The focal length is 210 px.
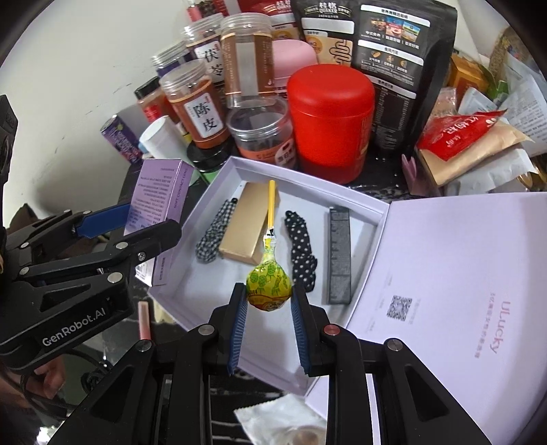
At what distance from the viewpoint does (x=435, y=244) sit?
13.6 centimetres

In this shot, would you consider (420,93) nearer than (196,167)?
Yes

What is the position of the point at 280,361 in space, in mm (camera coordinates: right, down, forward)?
(13, 152, 217)

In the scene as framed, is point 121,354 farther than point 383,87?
Yes

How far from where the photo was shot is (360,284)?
197mm

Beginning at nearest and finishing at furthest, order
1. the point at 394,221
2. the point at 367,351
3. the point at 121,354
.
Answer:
the point at 367,351, the point at 394,221, the point at 121,354

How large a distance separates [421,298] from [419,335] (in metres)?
0.030

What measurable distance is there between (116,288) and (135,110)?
464 millimetres

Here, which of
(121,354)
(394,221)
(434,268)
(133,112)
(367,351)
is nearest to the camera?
(367,351)

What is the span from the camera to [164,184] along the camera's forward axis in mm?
128

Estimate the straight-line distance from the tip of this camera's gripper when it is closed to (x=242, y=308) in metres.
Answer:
0.033

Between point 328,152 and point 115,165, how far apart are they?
0.567m

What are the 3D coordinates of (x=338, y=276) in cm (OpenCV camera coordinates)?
(7.7, 4.7, 22.3)

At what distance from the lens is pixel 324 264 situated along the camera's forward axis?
25.0cm

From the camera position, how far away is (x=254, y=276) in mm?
115

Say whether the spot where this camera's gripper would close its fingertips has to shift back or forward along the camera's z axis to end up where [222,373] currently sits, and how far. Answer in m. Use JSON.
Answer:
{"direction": "back", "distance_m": 0.066}

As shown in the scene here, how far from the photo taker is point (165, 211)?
0.412ft

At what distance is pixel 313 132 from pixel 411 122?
14.5cm

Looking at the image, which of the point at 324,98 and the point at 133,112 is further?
the point at 133,112

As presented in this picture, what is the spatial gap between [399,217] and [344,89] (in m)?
0.139

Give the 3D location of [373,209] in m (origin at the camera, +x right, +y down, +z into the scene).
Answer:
(0.123, -0.029, 0.228)

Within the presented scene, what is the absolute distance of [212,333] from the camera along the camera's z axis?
0.073 m

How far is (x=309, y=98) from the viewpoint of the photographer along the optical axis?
176 mm

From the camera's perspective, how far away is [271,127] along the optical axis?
224 mm

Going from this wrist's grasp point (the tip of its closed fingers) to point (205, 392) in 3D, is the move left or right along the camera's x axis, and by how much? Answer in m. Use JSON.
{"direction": "left", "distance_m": 0.021}

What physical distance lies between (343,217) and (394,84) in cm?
18.7

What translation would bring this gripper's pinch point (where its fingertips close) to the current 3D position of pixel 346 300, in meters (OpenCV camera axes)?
(0.083, 0.036, 0.081)
